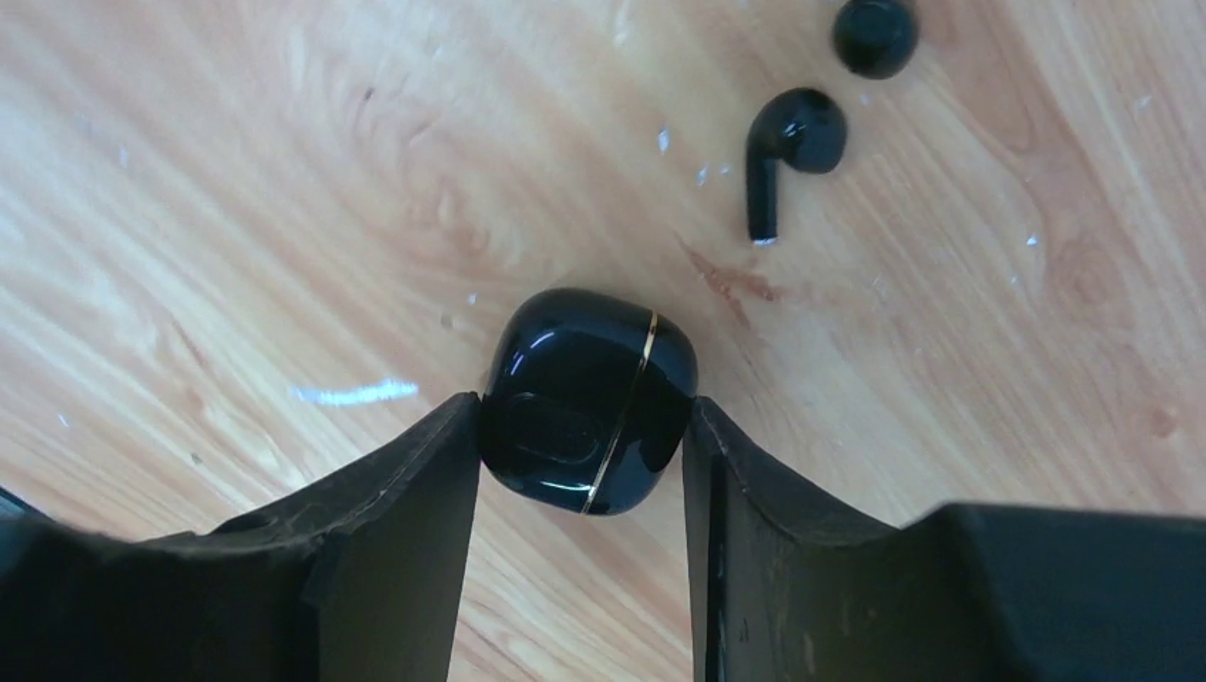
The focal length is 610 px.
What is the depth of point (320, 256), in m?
0.14
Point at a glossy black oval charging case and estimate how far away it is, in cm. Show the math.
Location: (588, 397)
Opposite edges: (556, 504), (619, 300)
Apparent size = √((619 − 556)² + (504 − 300)²) = 214 px
Actual size ≈ 4.8 cm
Distance from the camera = focal length × actual size ÷ apparent size = 610 × 4.8 ÷ 214 = 13.7 cm
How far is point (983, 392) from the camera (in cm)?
14.8
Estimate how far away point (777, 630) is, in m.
0.07
